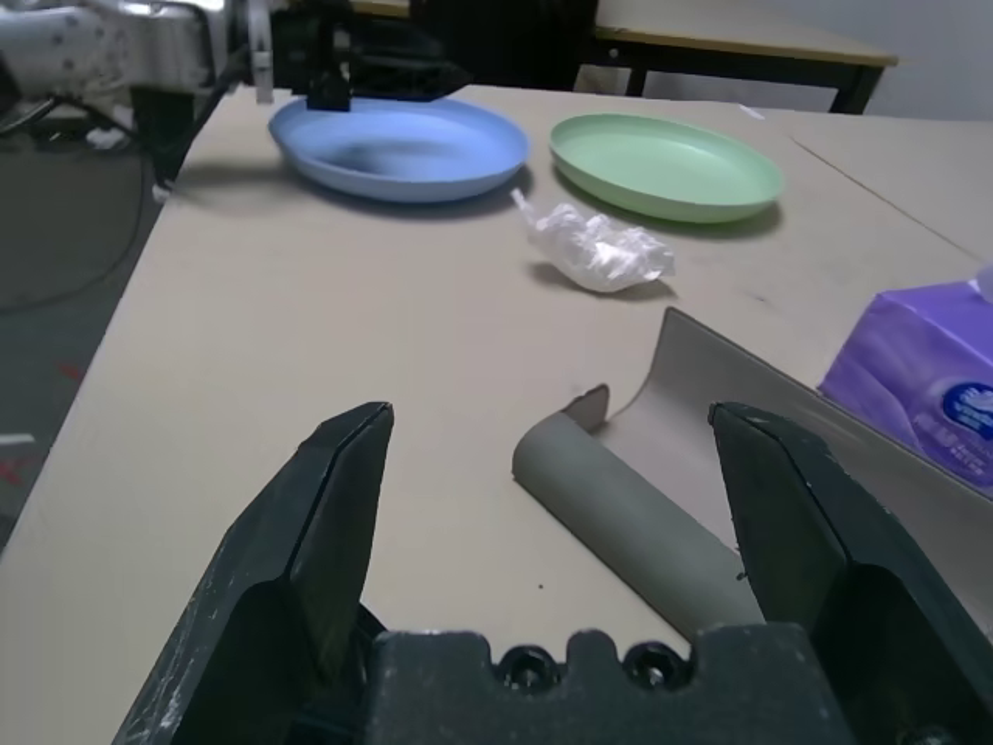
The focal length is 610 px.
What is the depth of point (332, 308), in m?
0.31
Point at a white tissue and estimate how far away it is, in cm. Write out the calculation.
Position in the image: (605, 256)
Edge pixels: (529, 230), (666, 276)
Size in pixels = sqrt((666 - 529)**2 + (276 - 230)**2) = 145 px
Real size ~ 8.5 cm
Distance from the camera = focal length * real size / size in pixels = 610 * 8.5 / 145 = 35.8 cm
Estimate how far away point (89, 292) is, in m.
1.74
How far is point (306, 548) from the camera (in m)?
0.08
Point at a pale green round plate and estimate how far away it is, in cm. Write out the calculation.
Position in the image: (663, 169)
Edge pixels: (552, 146), (780, 192)
Size in pixels = sqrt((780 - 552)**2 + (192 - 146)**2) = 233 px
Real size ~ 18.3 cm
Distance from the camera = focal length * real size / size in pixels = 610 * 18.3 / 233 = 47.9 cm
